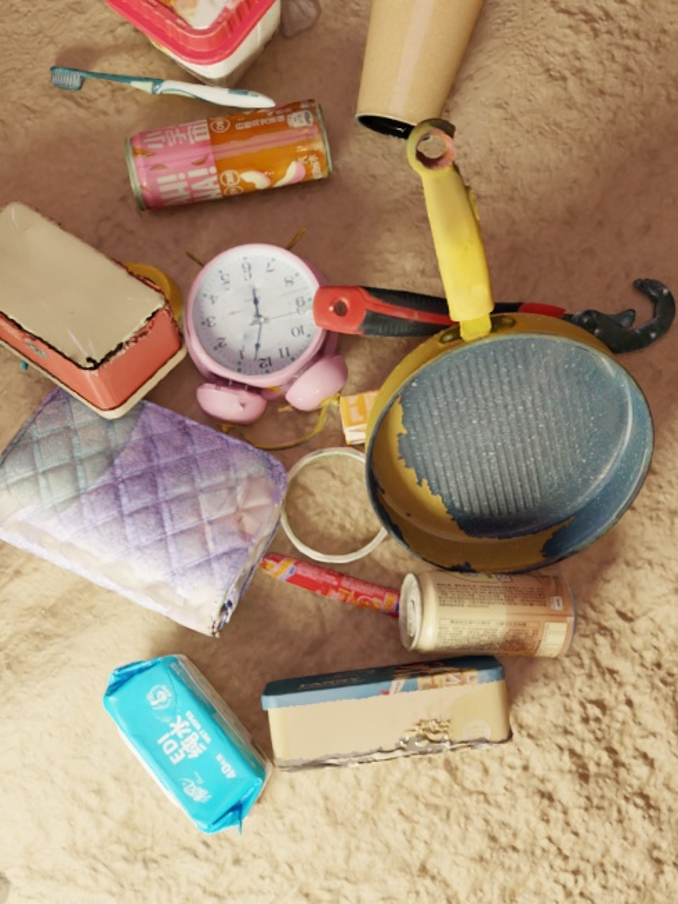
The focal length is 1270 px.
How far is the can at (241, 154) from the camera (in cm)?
94.1
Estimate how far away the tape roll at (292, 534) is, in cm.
93.9
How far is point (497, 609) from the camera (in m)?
0.866
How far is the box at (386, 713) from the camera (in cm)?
88.8
